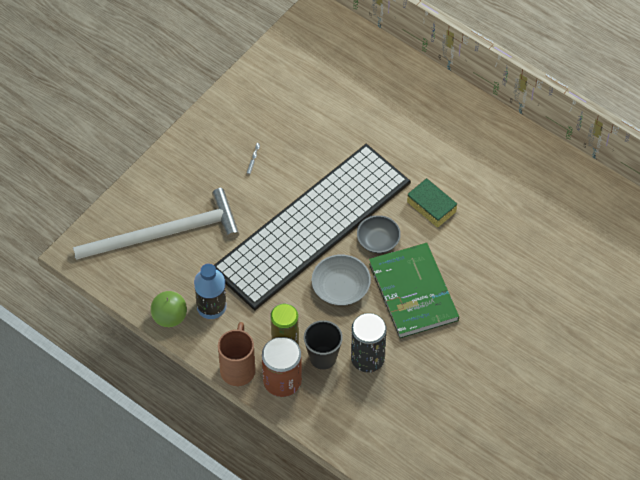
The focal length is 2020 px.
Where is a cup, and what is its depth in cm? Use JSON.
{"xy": [323, 343], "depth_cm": 390.5}
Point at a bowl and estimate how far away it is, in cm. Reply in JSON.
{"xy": [378, 234], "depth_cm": 404.8}
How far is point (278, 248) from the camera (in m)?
4.016
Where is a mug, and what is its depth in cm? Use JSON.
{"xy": [236, 356], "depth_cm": 390.0}
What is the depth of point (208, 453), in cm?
464.4
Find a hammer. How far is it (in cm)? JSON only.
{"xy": [167, 228], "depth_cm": 403.4}
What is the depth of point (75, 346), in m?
4.796
